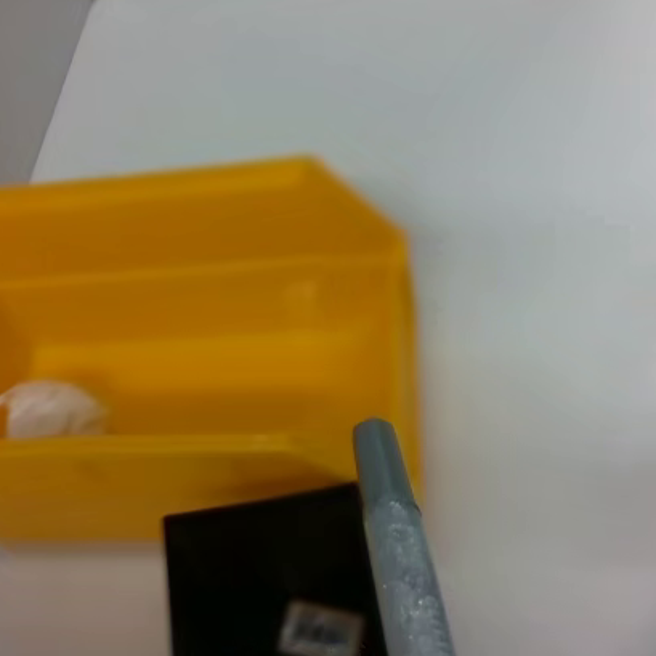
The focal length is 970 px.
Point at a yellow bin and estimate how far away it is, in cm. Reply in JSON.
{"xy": [226, 305], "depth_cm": 48.8}
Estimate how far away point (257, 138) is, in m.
0.603
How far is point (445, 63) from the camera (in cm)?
59.7
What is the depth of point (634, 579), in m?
0.399
